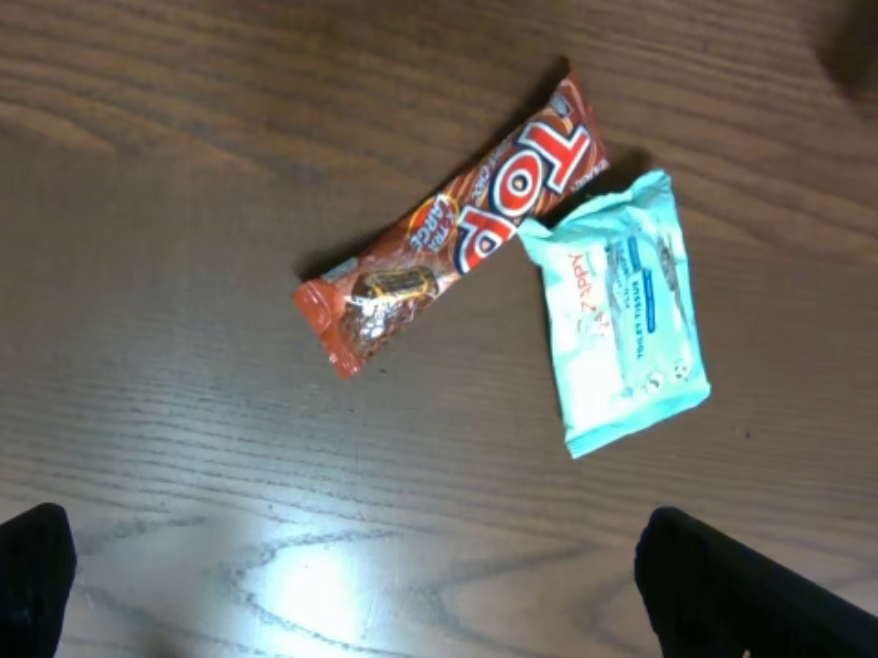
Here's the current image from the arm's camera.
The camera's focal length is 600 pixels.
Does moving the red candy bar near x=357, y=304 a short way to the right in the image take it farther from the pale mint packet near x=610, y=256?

No.

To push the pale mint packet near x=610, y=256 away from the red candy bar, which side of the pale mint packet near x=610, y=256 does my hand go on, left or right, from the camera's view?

Left.

